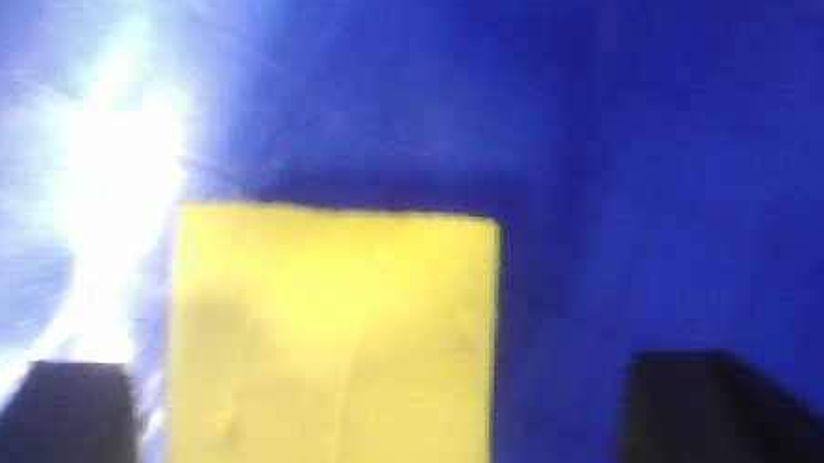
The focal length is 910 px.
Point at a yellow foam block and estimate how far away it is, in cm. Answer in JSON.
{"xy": [332, 334], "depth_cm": 15.8}
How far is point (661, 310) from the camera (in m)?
0.21
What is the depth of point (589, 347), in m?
0.20
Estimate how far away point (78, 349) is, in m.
0.20
